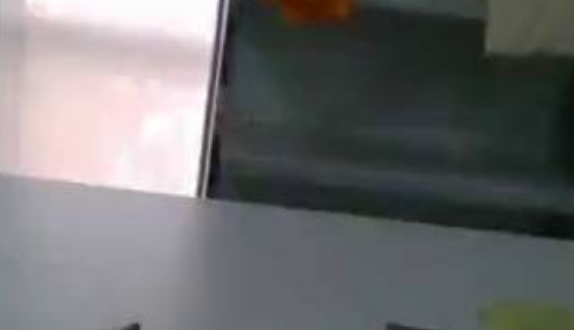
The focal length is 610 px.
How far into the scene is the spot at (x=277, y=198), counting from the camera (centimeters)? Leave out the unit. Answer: 158.4
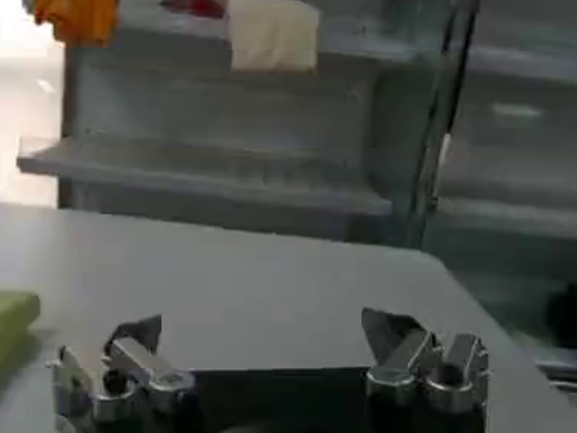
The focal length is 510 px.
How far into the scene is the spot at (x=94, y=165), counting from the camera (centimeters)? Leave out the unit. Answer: 119.6
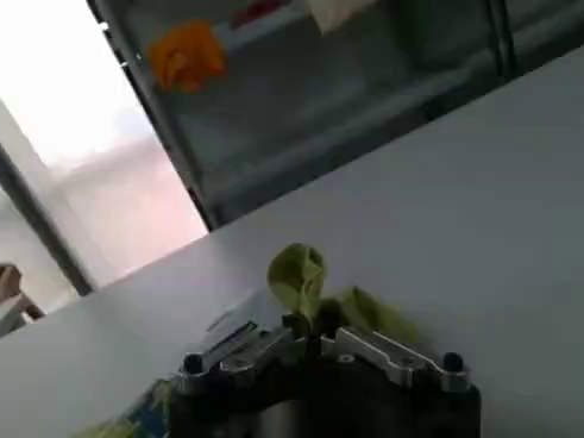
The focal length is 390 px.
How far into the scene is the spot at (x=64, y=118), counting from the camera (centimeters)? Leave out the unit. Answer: 151.8
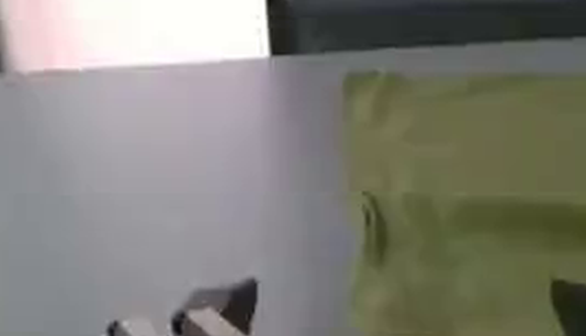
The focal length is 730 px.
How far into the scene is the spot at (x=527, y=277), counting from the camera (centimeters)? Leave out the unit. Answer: 27.8
